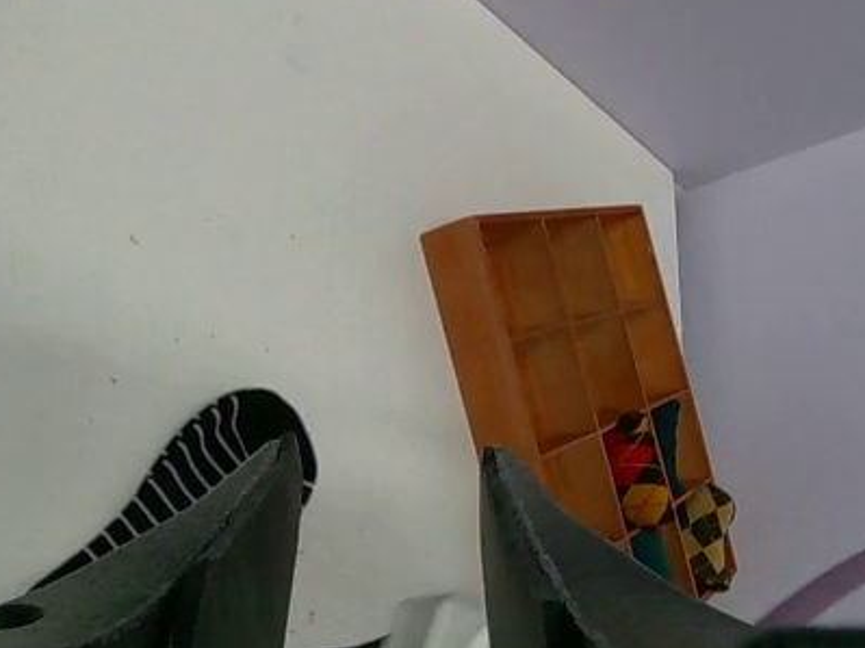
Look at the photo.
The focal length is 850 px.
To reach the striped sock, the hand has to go left.
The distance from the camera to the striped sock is 0.462 metres.
